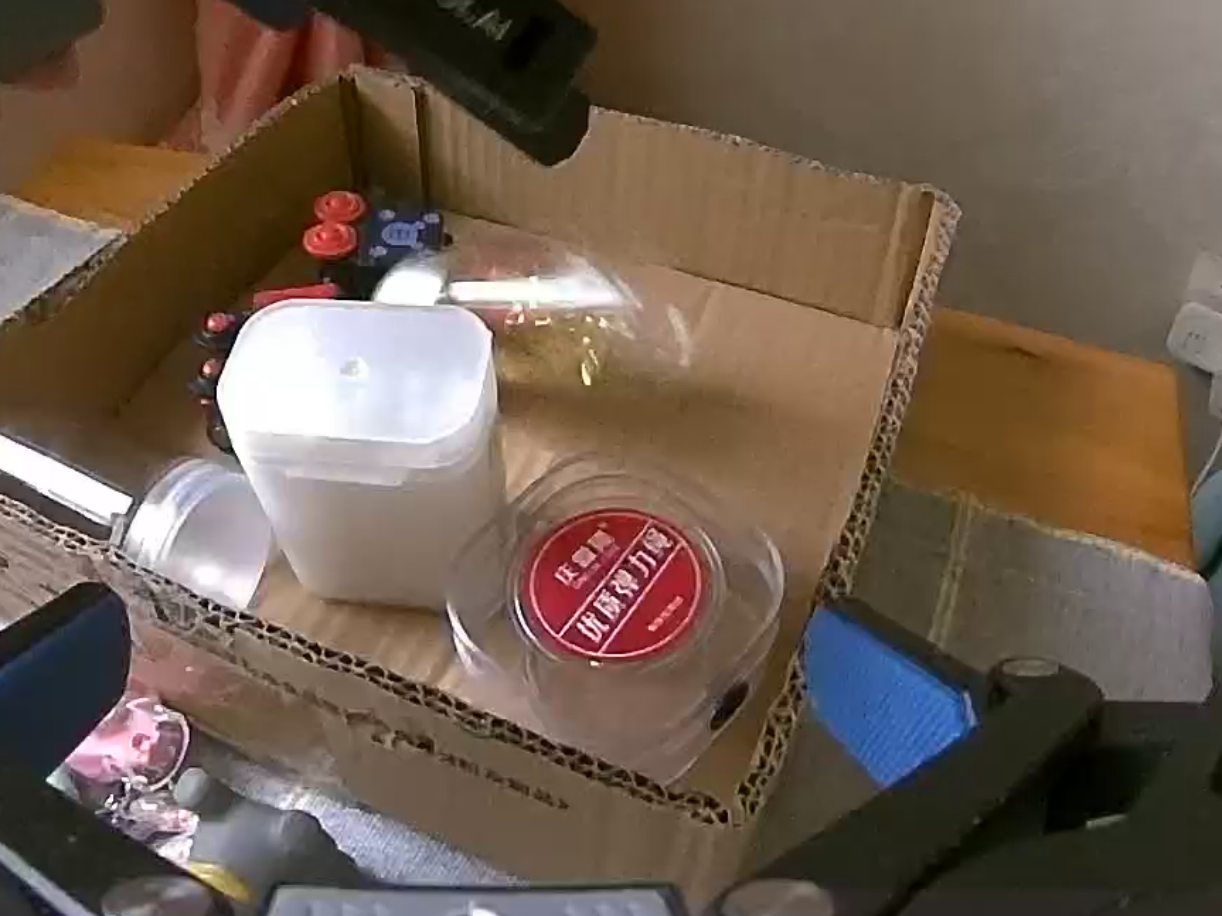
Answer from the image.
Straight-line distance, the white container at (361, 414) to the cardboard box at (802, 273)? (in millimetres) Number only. 212
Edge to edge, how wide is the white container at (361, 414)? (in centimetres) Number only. 6.4
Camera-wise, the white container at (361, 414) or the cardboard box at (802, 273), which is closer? white container
